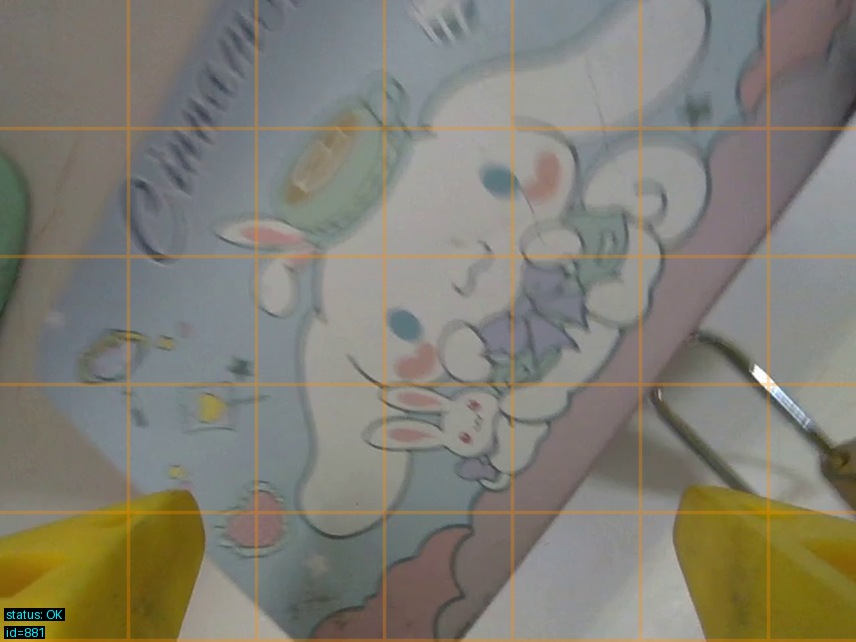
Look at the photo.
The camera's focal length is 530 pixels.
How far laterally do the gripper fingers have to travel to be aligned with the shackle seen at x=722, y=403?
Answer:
8.7 centimetres right.
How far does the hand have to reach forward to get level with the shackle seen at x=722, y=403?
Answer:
About 6.3 centimetres.
